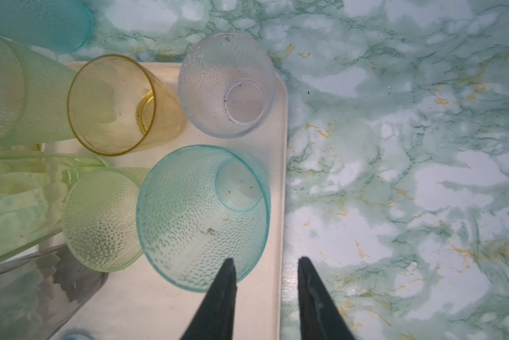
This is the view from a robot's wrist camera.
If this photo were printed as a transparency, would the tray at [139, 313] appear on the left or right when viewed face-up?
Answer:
left
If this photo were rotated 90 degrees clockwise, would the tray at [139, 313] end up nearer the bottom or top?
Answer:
top
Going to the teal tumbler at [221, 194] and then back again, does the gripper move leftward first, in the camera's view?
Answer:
yes
